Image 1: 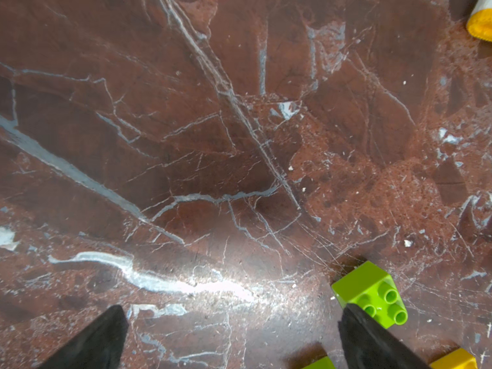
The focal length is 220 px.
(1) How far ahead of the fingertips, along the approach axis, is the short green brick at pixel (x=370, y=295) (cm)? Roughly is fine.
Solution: 3 centimetres
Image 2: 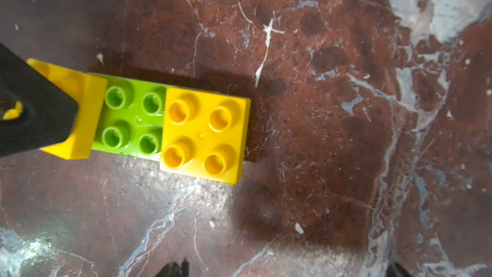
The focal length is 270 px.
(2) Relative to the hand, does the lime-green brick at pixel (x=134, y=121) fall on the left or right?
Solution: left
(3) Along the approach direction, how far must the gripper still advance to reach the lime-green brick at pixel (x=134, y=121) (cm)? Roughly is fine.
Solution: 4 centimetres
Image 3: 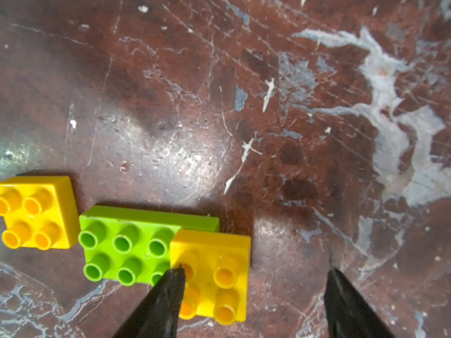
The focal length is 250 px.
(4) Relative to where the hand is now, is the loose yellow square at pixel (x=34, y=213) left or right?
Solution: left
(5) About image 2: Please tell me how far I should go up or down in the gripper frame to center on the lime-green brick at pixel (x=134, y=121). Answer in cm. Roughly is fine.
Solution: 4 centimetres up
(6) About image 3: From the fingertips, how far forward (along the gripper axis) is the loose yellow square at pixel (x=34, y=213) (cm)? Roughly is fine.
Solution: 2 centimetres
